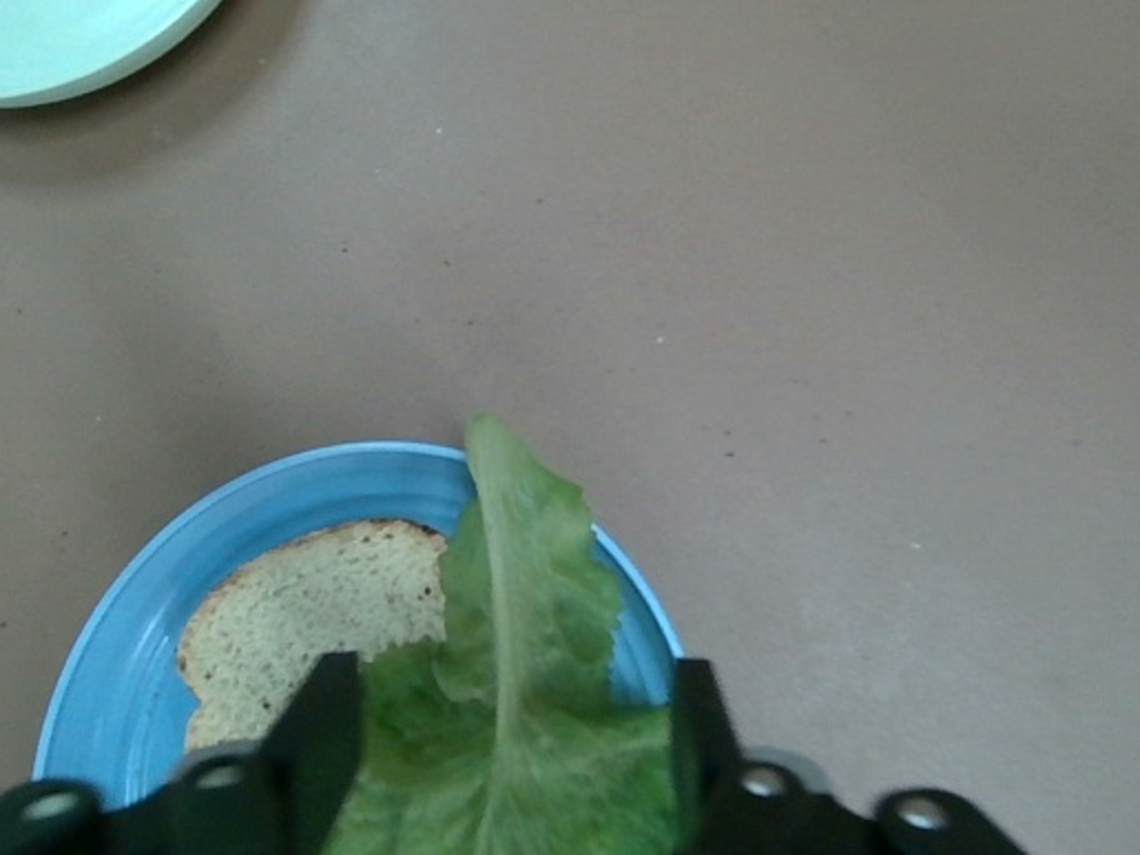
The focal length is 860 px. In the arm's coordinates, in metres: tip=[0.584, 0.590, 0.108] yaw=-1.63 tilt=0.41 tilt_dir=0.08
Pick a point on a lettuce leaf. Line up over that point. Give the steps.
Lettuce leaf: at (514, 794)
Spot straight below the gripper: (553, 683)
Offset right in the image: about -0.011 m
Offset up in the image: about -0.029 m
Image right, in the arm's axes = (cos(yaw), sin(yaw)) = (cos(-1.63), sin(-1.63)) = (-0.059, -0.998)
Image up, in the arm's axes = (-sin(yaw), cos(yaw)) = (0.998, -0.059)
Move = offset right * image right + offset up * image up = -0.011 * (-0.059, -0.998) + (-0.029) * (0.998, -0.059) = (-0.028, 0.013) m
Target = tip + move = (0.584, 0.590) + (-0.028, 0.013) = (0.556, 0.603) m
Distance to move = sqrt((-0.028)^2 + 0.013^2) = 0.031 m
Lined up to begin with (within 0.02 m)? 0.031 >= 0.02, so no
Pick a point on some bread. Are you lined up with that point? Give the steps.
Bread: at (353, 585)
Spot straight below the gripper: (553, 683)
Offset right in the image: about -0.065 m
Offset up in the image: about 0.029 m
Image right, in the arm's axes = (cos(yaw), sin(yaw)) = (cos(-1.63), sin(-1.63)) = (-0.059, -0.998)
Image up, in the arm's axes = (-sin(yaw), cos(yaw)) = (0.998, -0.059)
Move = offset right * image right + offset up * image up = -0.065 * (-0.059, -0.998) + 0.029 * (0.998, -0.059) = (0.033, 0.063) m
Target = tip + move = (0.584, 0.590) + (0.033, 0.063) = (0.617, 0.653) m
Distance to move = sqrt(0.033^2 + 0.063^2) = 0.071 m
Lined up (within 0.02 m)? 0.071 >= 0.02, so no
